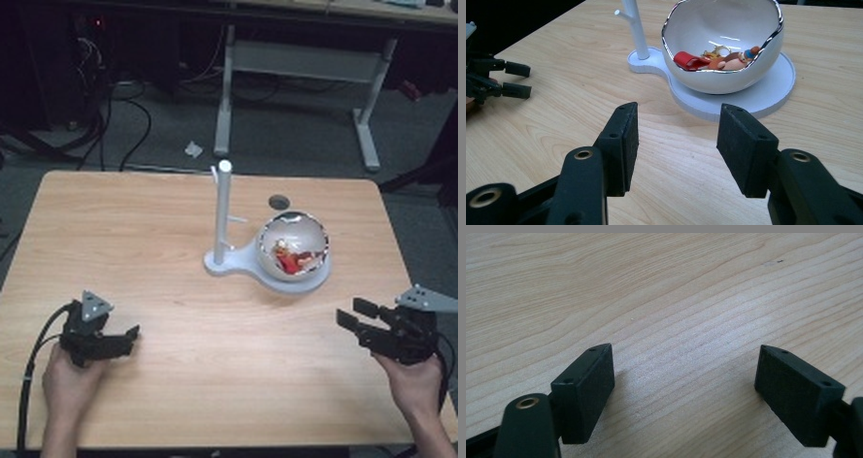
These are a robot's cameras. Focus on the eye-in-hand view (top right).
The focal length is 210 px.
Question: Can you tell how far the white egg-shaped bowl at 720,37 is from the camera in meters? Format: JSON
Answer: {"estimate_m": 0.303}

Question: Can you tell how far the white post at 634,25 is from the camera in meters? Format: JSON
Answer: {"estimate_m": 0.313}

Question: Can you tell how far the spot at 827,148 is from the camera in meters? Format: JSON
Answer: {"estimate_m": 0.215}

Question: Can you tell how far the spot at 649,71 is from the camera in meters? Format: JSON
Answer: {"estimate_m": 0.347}

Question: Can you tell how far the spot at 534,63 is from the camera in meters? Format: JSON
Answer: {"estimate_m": 0.447}

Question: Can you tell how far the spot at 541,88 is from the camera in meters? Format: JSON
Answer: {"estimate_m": 0.379}

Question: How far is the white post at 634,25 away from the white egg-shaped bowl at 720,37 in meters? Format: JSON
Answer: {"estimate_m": 0.128}

